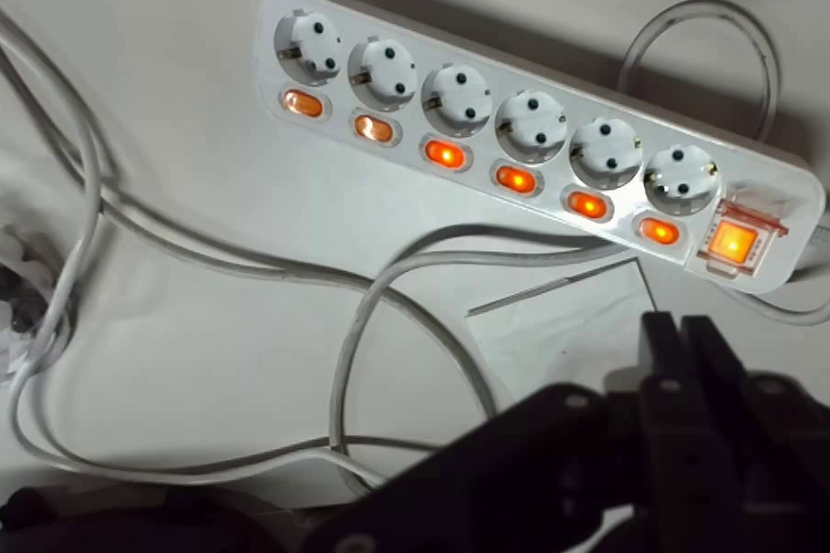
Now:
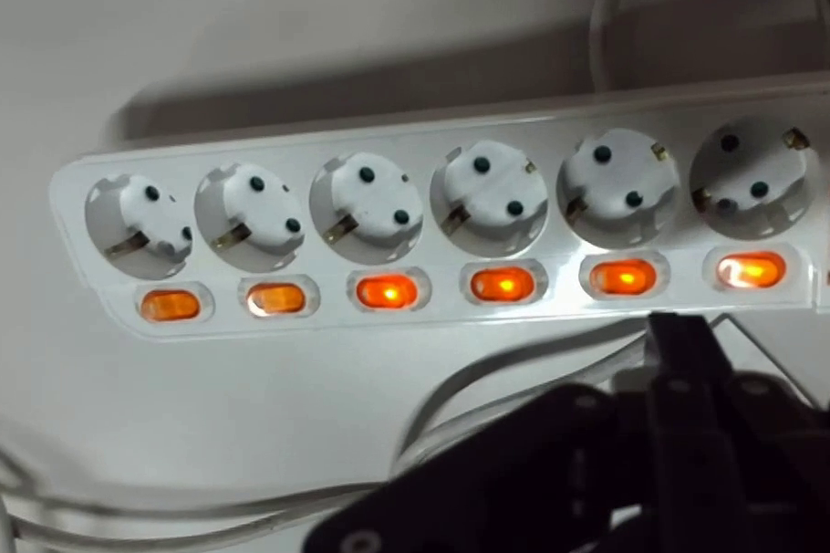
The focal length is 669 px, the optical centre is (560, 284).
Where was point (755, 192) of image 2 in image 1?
[680, 189]
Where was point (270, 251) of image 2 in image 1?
[379, 98]
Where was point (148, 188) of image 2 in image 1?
[317, 23]
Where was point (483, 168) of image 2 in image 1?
[533, 106]
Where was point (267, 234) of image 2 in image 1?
[382, 86]
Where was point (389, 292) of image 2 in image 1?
[445, 154]
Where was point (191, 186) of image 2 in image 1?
[356, 39]
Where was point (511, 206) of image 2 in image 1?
[539, 136]
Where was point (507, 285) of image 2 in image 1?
[518, 181]
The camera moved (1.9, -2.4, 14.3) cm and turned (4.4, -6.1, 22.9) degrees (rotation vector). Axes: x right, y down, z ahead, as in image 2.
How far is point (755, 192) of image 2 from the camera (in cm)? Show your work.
Match in image 1: (680, 189)
Lens distortion: small
Without the rotation = (680, 189) rotated by (-4.4, 6.1, -22.9) degrees = (714, 184)
Parallax in x = 714 - 755 = -41 px
Pixels from centre = 714 - 560 = 154 px
Depth = (focal length × move right - pixels from centre × move ahead) / parallax = (669 × 1.9 - 154 × 14.3) / (-41) = (1271.1 - 2202.2) / (-41) = -931.1 / (-41) = 22.7 cm
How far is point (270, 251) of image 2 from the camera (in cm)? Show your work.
Match in image 1: (379, 98)
Lens distortion: small
Without the rotation = (379, 98) rotated by (-4.4, 6.1, -22.9) degrees = (408, 223)
Parallax in x = 408 - 270 = 138 px
Pixels from centre = 408 - 560 = -152 px
Depth = (focal length × move right - pixels from centre × move ahead) / parallax = (669 × 1.9 - (-152) × 14.3) / 138 = (1271.1 - (-2173.6)) / 138 = 3444.7 / 138 = 25.0 cm
